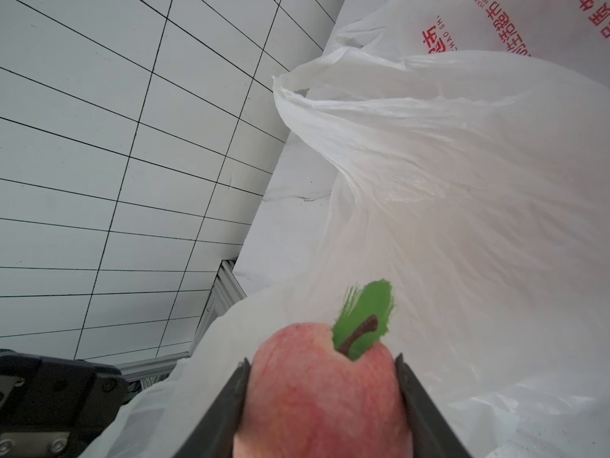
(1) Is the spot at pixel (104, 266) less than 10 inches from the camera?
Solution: Nope.
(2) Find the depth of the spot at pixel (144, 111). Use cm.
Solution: Roughly 47.5 centimetres.
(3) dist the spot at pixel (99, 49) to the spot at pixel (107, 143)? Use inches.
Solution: Roughly 5.1 inches.
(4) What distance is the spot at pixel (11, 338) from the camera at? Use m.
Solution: Roughly 0.516 metres.
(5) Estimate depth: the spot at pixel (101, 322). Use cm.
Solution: Roughly 60.4 centimetres.
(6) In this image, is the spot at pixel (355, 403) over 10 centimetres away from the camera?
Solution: Nope.
